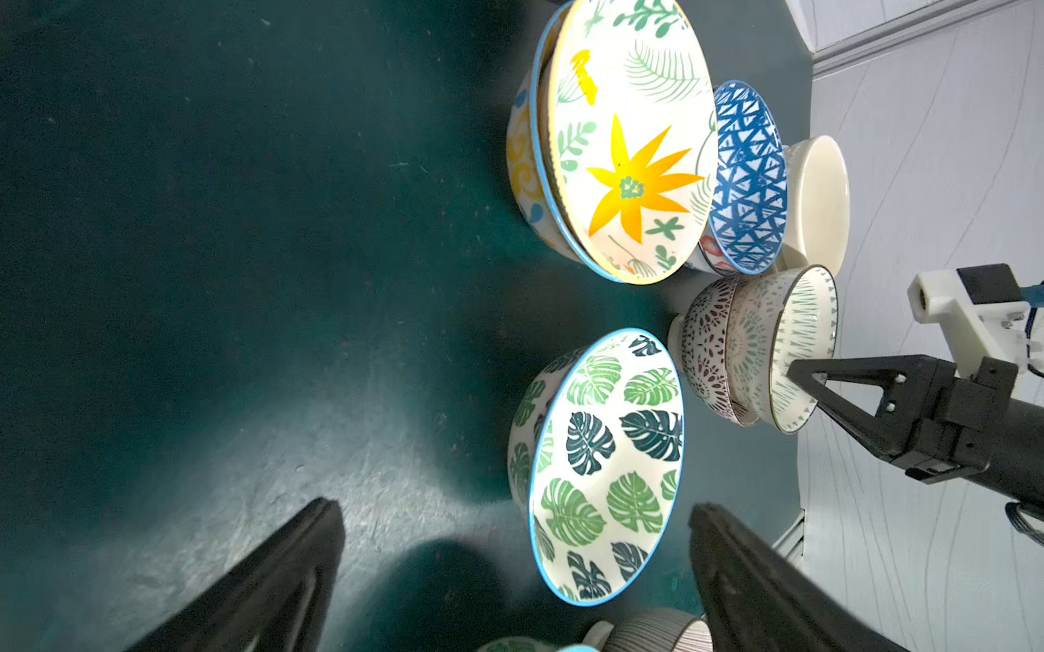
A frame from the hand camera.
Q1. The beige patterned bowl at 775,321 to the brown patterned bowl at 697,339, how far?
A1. 0.050 meters

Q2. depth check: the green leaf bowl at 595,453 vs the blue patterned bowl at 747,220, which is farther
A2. The blue patterned bowl

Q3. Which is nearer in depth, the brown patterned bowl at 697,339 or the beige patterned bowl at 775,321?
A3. The beige patterned bowl

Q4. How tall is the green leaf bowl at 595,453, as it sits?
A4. 0.055 meters

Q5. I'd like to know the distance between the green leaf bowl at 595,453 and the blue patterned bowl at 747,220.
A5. 0.197 meters

